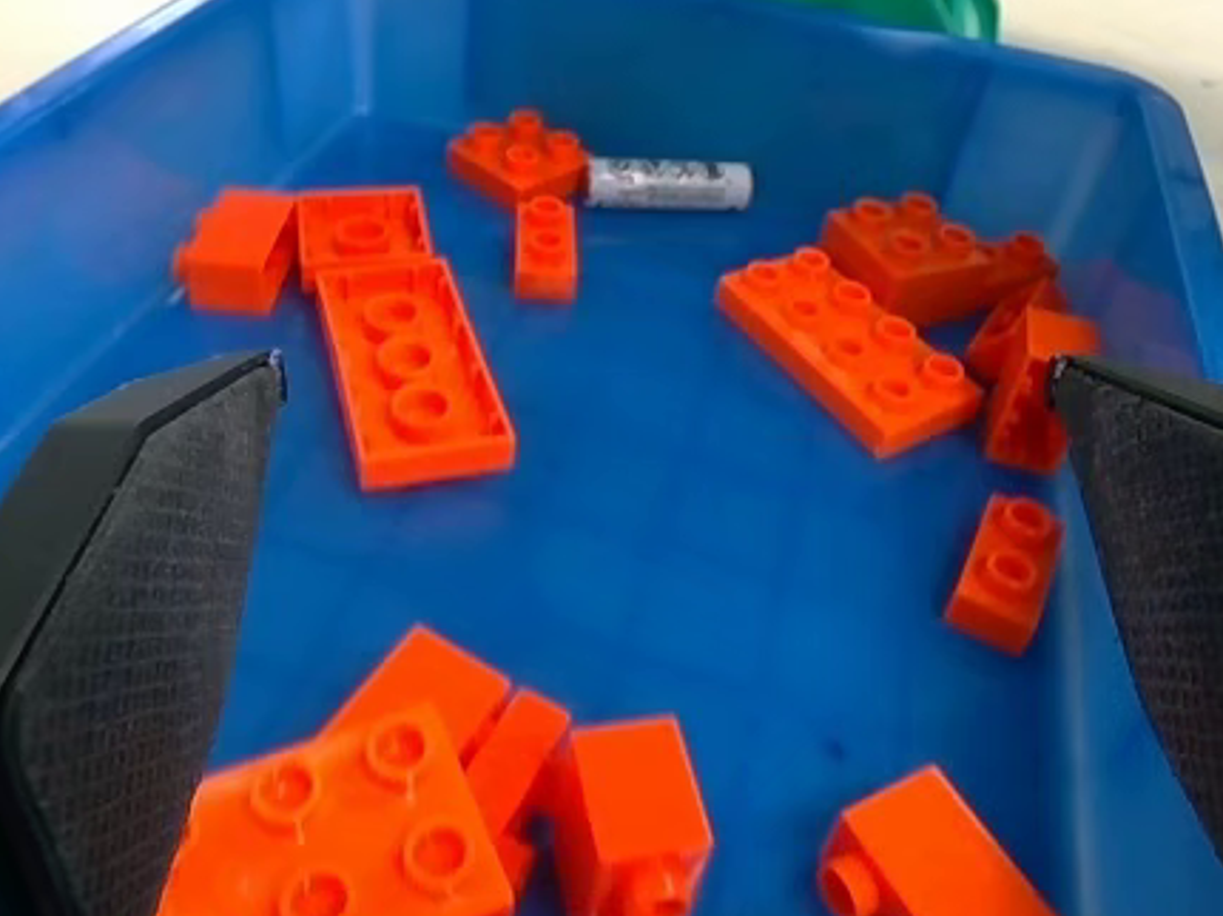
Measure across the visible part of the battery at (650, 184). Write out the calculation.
Physical size ≈ 4.5 cm
Edges: (587, 183), (752, 188)
Size in the image = √((752 - 587)² + (188 - 183)²) = 165 px
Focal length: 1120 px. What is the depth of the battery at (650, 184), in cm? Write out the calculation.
Distance = focal length · physical size / size in the image = 1120 · 4.5 / 165 = 30.5 cm
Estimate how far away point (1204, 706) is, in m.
0.076
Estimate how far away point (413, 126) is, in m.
0.324
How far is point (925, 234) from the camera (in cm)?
27.6
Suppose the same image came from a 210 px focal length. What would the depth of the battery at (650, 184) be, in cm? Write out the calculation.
Distance = focal length · physical size / size in the image = 210 · 4.5 / 165 = 5.7 cm
